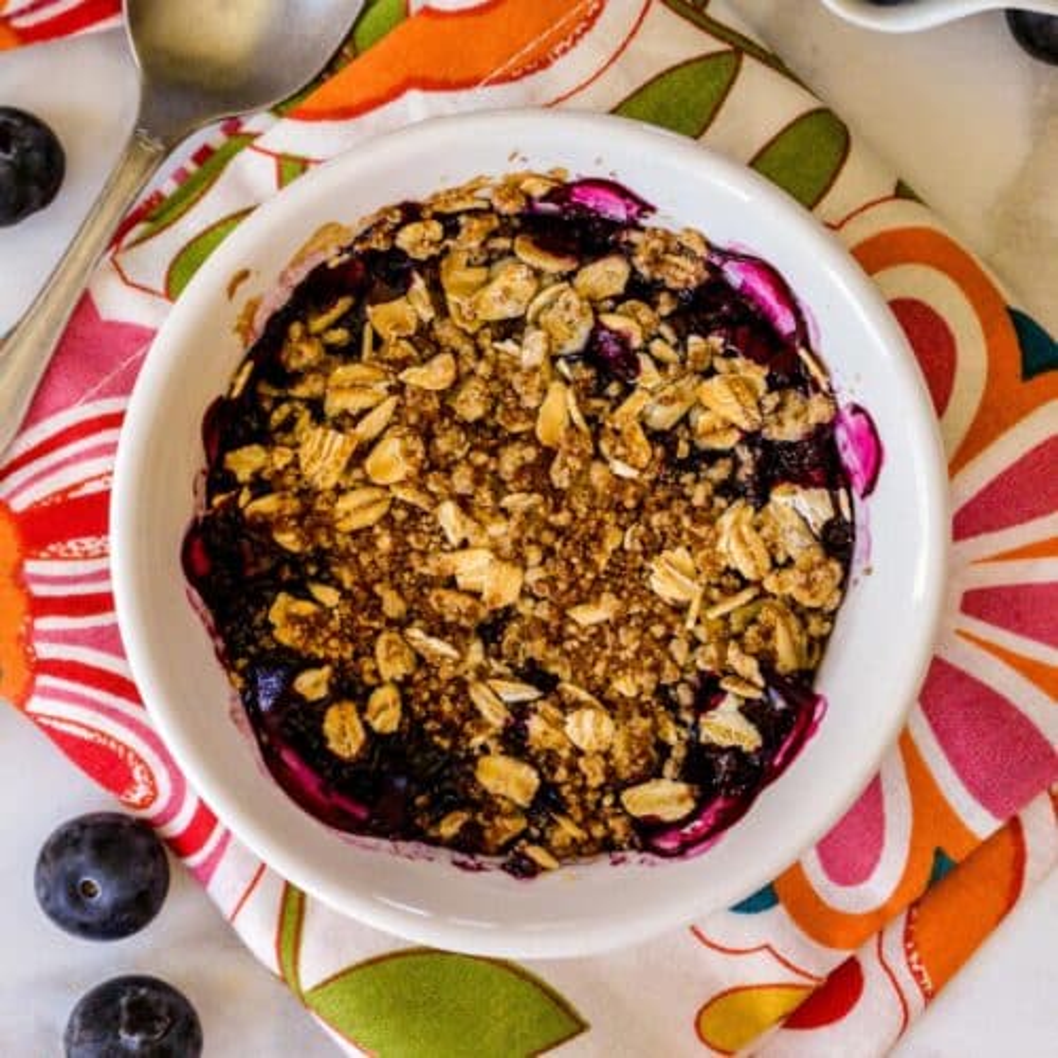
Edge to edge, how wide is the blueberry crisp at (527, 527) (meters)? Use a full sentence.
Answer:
The width across the blueberry crisp at (527, 527) works out to 0.081 m.
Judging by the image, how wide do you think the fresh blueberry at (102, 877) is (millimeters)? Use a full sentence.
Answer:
In reality, the fresh blueberry at (102, 877) is 16 mm wide.
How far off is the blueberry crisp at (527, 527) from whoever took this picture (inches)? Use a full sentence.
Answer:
The blueberry crisp at (527, 527) appears at a camera distance of 11.7 in.
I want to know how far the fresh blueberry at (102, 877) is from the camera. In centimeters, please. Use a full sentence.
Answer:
Along the camera's viewing axis, the fresh blueberry at (102, 877) is 30.3 cm out.
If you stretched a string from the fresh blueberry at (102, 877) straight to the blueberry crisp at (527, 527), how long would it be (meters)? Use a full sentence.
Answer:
The direct distance between the fresh blueberry at (102, 877) and the blueberry crisp at (527, 527) works out to 0.066 m.
